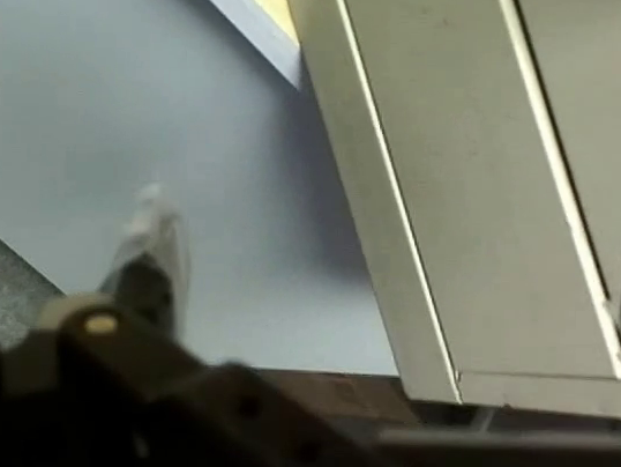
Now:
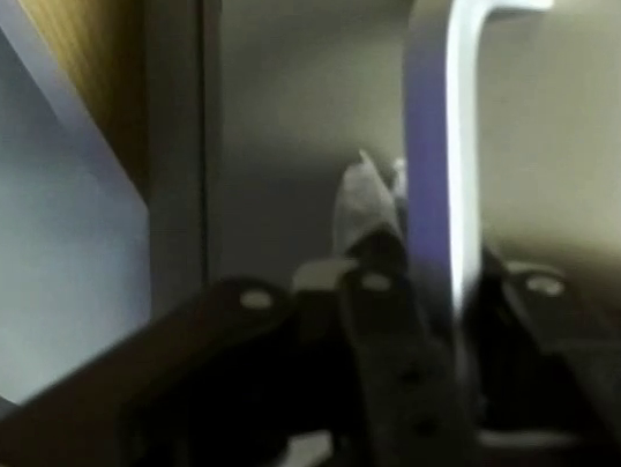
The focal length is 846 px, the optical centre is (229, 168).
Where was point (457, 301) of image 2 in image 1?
moved
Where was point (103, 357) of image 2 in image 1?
on the gripper
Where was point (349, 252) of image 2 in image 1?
on the gripper
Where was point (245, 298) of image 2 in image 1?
on the gripper
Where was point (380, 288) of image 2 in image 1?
on the gripper
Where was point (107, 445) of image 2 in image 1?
on the gripper
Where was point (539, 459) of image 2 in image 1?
on the gripper
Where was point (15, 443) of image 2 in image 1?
on the gripper
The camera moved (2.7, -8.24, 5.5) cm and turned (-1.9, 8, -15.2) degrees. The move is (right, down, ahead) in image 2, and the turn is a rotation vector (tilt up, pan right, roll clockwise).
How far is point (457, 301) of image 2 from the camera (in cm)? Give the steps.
In image 1: it moved, so can't triangulate
Depth: about 13.1 cm
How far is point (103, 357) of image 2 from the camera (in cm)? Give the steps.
In image 1: it moves with the camera, so can't triangulate
Depth: about 10.6 cm
